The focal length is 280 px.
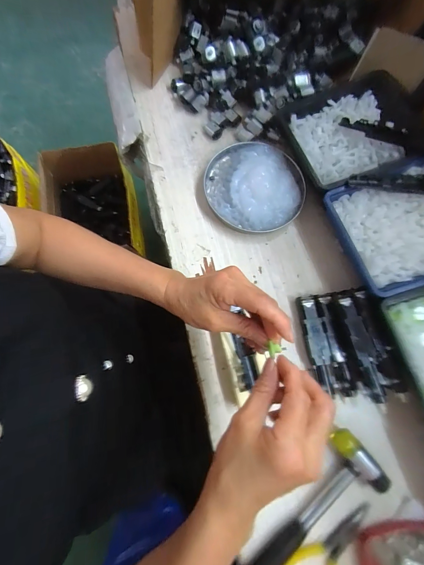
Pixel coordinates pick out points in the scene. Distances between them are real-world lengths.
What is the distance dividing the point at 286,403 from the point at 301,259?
237mm

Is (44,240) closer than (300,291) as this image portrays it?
Yes

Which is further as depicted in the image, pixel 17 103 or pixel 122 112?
pixel 17 103

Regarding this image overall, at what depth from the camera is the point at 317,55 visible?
1.430 feet

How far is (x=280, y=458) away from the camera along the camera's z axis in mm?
202

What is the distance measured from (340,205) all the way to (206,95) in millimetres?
269

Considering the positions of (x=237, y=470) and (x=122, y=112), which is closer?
(x=237, y=470)

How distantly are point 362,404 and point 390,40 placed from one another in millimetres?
479

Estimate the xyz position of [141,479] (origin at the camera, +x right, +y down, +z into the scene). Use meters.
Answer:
(-0.099, 0.262, 0.411)

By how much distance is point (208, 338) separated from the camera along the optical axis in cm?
36.9

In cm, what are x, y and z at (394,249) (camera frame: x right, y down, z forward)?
(22.4, -4.6, 36.2)

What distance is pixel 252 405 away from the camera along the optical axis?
0.757 ft

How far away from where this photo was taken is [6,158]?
0.667 meters

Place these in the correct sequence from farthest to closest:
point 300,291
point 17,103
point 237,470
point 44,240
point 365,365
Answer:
point 17,103, point 300,291, point 365,365, point 44,240, point 237,470

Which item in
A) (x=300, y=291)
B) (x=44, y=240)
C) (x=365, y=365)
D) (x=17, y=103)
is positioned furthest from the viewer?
(x=17, y=103)

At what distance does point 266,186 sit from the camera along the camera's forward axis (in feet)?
1.260

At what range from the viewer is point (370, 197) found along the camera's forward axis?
374 millimetres

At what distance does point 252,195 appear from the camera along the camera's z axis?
1.280 ft

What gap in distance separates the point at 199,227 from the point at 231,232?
4.7 cm

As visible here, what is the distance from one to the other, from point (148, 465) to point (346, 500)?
245 millimetres

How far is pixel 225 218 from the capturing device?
405 millimetres

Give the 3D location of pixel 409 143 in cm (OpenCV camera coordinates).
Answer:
(26.9, -19.5, 38.4)

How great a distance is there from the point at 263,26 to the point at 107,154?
0.503m
